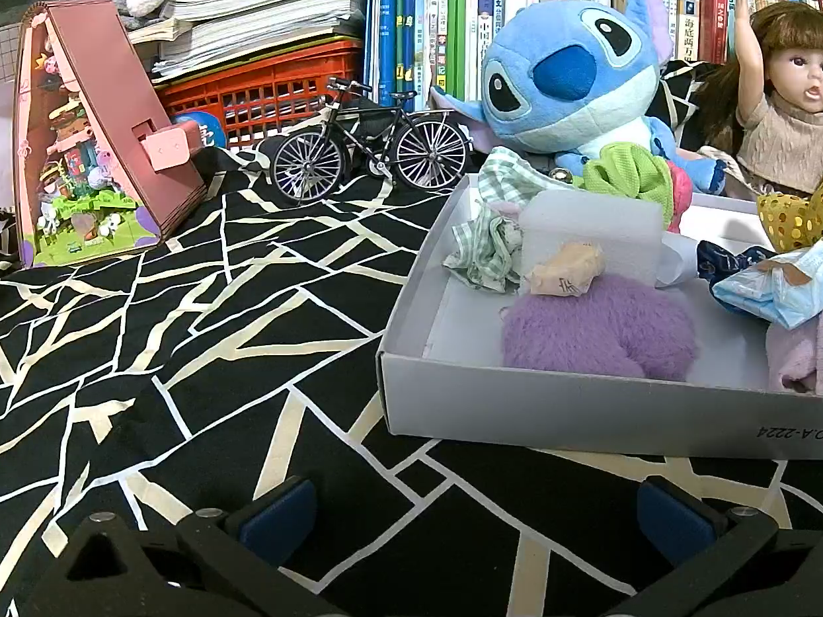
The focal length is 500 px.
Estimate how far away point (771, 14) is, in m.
0.290
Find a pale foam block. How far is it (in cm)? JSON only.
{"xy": [592, 229], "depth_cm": 20.1}
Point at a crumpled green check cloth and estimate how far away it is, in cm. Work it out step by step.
Location: (486, 249)
Edge pixels: (468, 284), (533, 168)
Apparent size = sqrt((533 - 468)^2 + (284 - 168)^2) = 133 px
Actual size: about 7.1 cm
Depth = focal length * actual size / apparent size = 500 * 7.1 / 133 = 26.7 cm
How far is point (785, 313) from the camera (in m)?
0.161
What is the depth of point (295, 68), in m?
0.375
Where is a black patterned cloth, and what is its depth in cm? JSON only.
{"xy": [153, 345], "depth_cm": 22.1}
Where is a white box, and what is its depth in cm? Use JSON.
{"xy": [648, 411], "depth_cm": 15.6}
